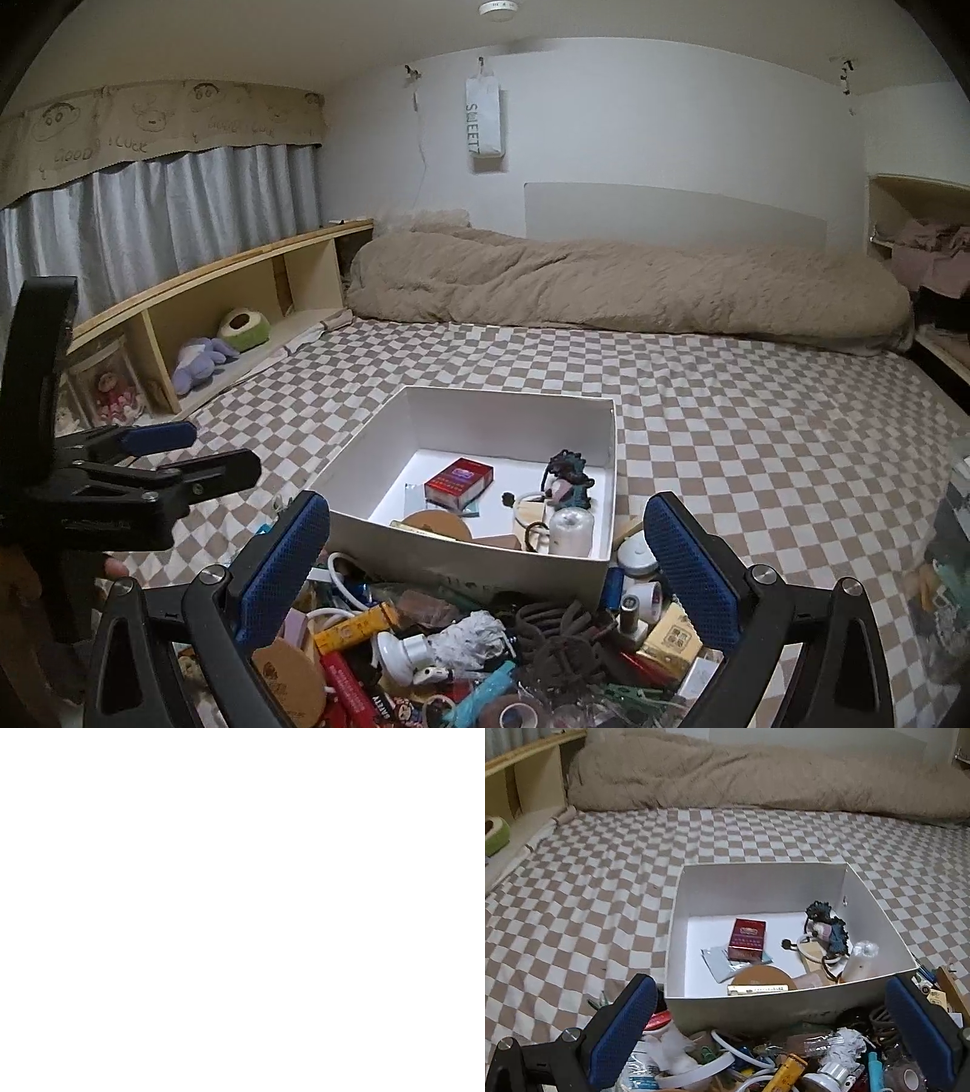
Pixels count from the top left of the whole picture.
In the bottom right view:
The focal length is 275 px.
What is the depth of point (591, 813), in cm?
82.4
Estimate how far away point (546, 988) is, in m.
0.31
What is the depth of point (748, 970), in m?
0.39
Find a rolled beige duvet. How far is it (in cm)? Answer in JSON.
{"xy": [771, 780], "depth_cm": 96.1}
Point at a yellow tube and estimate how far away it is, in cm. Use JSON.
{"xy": [778, 1085], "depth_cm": 23.1}
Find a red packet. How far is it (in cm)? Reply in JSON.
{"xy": [746, 939], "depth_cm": 44.2}
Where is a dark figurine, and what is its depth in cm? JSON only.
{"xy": [837, 939], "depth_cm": 47.0}
